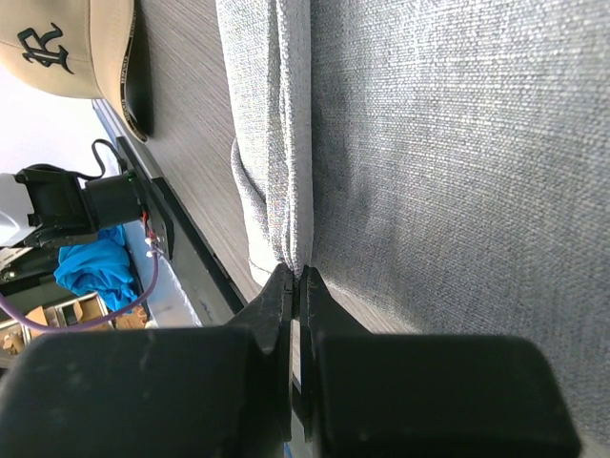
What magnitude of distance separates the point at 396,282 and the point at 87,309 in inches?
171.88

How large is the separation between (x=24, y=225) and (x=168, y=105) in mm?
206

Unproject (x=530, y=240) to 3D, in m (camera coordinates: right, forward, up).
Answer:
(0.056, 0.093, -0.003)

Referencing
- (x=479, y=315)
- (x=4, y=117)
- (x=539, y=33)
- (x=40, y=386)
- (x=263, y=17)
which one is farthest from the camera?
(x=4, y=117)

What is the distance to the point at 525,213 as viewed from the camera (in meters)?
0.09

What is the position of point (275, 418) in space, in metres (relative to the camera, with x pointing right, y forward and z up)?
(-0.005, 0.066, -0.034)

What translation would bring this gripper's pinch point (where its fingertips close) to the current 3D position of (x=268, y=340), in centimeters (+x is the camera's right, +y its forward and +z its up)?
(-0.5, -7.5, -0.4)

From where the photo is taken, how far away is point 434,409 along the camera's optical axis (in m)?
0.03

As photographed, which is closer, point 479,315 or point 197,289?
point 479,315

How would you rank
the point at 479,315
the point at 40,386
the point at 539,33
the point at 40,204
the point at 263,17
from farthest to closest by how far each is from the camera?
the point at 40,204 → the point at 263,17 → the point at 479,315 → the point at 539,33 → the point at 40,386

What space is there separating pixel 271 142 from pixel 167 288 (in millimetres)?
473

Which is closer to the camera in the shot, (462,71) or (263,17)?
(462,71)

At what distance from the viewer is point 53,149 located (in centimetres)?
68.6

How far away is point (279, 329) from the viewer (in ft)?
0.27

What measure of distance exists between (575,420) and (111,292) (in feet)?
3.12

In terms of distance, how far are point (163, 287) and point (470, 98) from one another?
0.58m

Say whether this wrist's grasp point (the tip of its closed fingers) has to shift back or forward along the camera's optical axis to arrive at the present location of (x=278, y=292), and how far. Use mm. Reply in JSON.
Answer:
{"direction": "back", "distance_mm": 40}

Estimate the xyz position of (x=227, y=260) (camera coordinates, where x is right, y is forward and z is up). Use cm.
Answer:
(-6.5, 30.8, -2.7)

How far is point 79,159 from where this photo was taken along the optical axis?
72.7 centimetres

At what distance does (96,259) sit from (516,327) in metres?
0.87

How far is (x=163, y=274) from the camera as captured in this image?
55.5 cm

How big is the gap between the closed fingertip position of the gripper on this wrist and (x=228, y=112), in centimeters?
12.4

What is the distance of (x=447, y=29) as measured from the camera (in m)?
0.10

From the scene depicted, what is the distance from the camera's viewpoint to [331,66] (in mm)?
136

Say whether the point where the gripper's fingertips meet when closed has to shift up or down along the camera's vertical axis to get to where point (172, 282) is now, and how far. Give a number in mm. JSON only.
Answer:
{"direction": "down", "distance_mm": 58}

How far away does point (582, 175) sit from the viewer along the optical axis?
0.08 meters
